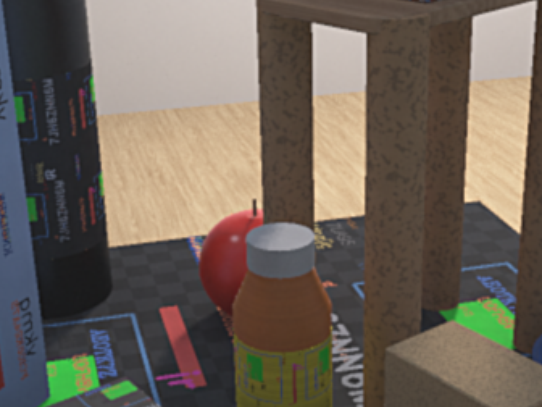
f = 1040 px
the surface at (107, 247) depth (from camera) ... 64.6 cm.
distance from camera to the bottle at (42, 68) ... 57.1 cm.
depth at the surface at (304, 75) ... 49.3 cm.
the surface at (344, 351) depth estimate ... 58.4 cm.
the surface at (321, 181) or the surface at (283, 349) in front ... The surface at (283, 349).
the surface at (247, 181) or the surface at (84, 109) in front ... The surface at (84, 109).
